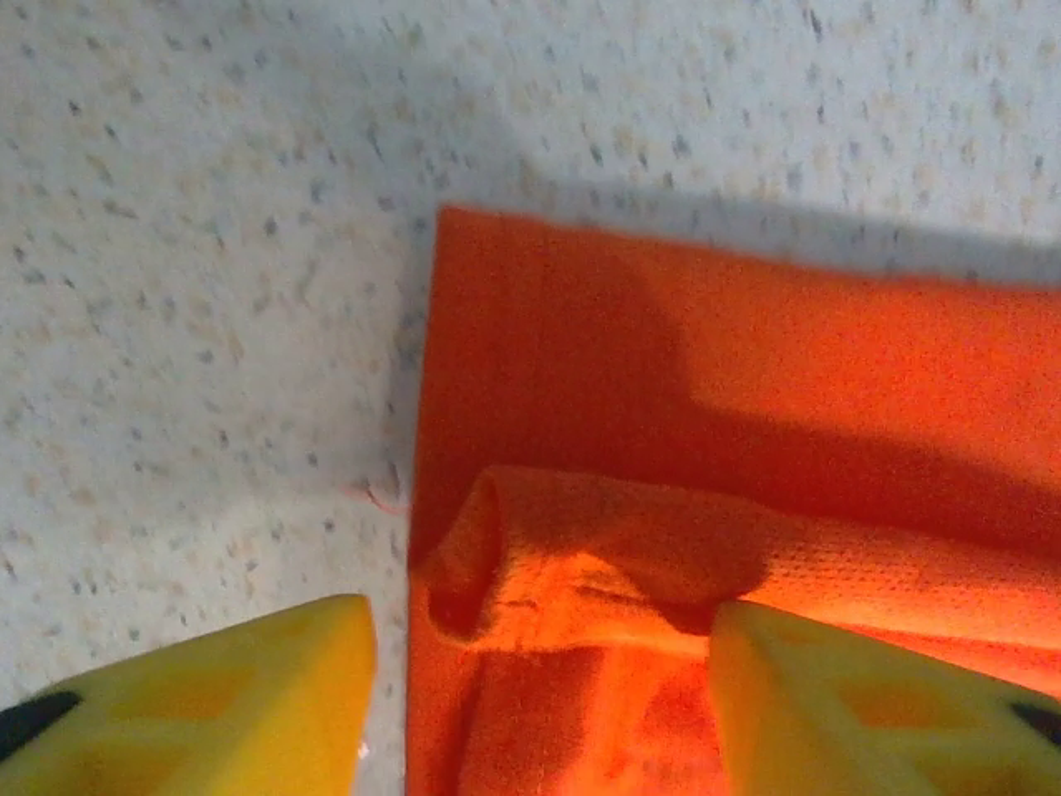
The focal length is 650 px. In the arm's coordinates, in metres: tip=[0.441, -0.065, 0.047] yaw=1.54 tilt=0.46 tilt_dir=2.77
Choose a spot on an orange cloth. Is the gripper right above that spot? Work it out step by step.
Orange cloth: pixel (668, 430)
Where the gripper would land: (529, 610)
Offset right in the picture ≈ 0.027 m
Offset up in the picture ≈ 0.027 m
Picture right, in the arm's axes = (cos(yaw), sin(yaw)) = (cos(1.54), sin(1.54)) = (0.031, 1.000)
Picture up, in the arm's axes = (-sin(yaw), cos(yaw)) = (-1.000, 0.031)
Move = offset right × picture right + offset up × picture up = 0.027 × (0.031, 1.000) + 0.027 × (-1.000, 0.031) = (-0.026, 0.028) m
Target = tip + move = (0.441, -0.065) + (-0.026, 0.028) = (0.415, -0.037) m
Distance to move = √((-0.026)² + 0.028²) = 0.038 m
Lined up (within 0.02 m)? 0.038 ≥ 0.02, so no
